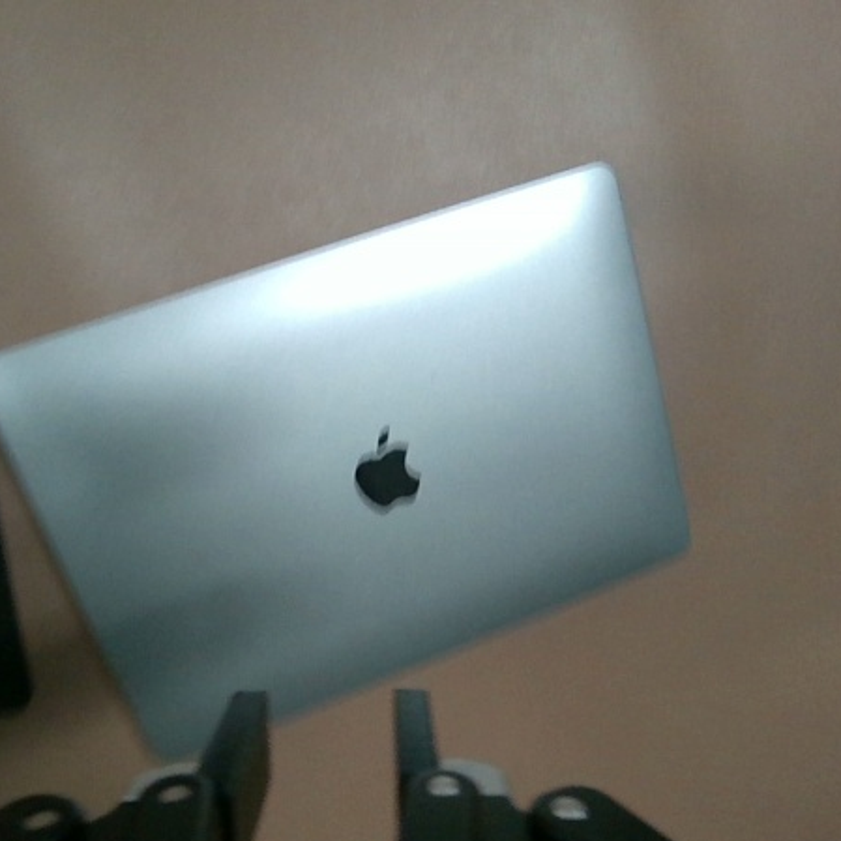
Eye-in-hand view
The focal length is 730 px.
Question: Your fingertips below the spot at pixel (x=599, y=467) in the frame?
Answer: yes

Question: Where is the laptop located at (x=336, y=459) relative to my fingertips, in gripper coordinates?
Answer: left: 0.9 centimeters, then up: 4.5 centimeters, then forward: 18.5 centimeters

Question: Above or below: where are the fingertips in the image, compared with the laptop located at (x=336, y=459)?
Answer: below

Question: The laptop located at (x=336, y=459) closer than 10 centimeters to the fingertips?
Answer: no

